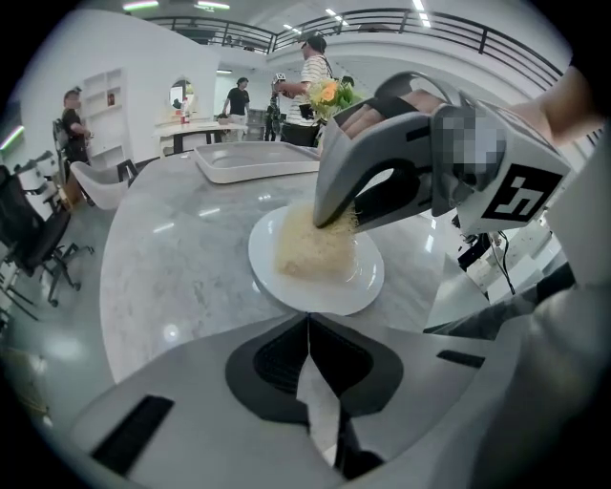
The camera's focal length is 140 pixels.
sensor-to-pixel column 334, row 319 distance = 9.1 cm.
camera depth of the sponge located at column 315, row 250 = 11.5 cm.
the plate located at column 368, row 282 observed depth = 13.6 cm.
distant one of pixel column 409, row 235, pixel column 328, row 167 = Pixel column 409, row 235.
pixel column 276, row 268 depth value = 12.5 cm.
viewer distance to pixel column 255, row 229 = 14.8 cm.
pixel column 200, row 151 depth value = 27.6 cm.
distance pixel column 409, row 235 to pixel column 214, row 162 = 43.2 cm.
